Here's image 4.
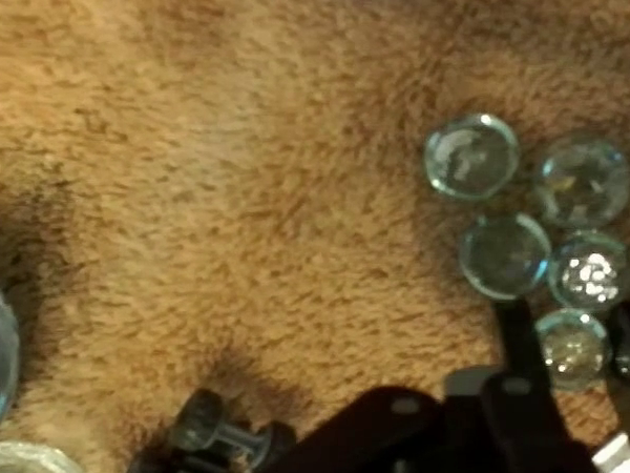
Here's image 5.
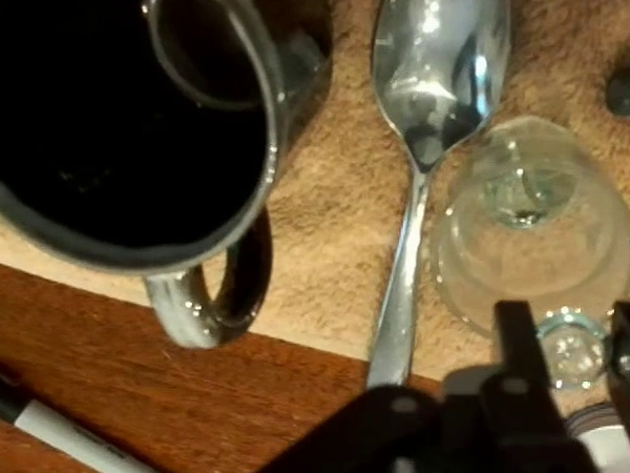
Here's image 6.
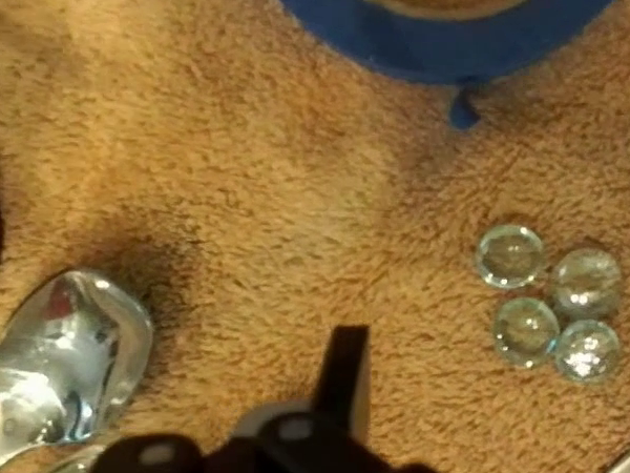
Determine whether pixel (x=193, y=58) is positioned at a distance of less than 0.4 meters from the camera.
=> Yes
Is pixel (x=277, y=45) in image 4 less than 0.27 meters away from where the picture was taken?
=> Yes
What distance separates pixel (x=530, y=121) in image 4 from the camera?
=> Approx. 0.154 meters
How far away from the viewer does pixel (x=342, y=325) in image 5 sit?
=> Approx. 0.275 meters
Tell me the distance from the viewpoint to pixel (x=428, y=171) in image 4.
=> Approx. 0.158 meters
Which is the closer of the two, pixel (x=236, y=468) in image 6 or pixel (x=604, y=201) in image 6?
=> Pixel (x=236, y=468) in image 6
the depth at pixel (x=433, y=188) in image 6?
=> Approx. 0.207 meters
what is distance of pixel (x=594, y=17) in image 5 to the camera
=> Approx. 0.209 meters
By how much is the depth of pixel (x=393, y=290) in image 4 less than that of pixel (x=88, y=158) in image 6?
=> 0.054 meters
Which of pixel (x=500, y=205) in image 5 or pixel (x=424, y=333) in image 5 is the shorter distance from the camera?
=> Pixel (x=500, y=205) in image 5
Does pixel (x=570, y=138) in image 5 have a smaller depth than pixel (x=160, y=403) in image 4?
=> No
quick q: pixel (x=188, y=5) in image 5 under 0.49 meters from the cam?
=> Yes
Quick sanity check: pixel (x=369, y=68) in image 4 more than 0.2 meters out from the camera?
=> No
